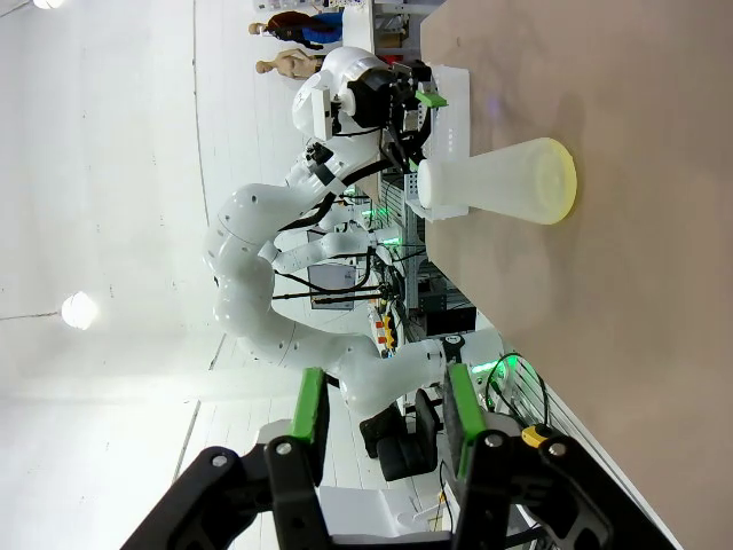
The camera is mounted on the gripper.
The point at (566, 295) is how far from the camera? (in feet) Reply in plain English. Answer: The point at (566, 295) sits about 1.5 feet away.
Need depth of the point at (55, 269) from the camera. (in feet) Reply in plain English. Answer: The camera is 12.2 feet from the point at (55, 269).
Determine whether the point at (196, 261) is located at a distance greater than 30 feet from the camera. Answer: no
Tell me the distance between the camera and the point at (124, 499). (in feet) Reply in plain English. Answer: About 7.5 feet.
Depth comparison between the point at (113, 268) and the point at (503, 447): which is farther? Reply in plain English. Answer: The point at (113, 268), it's more distant.
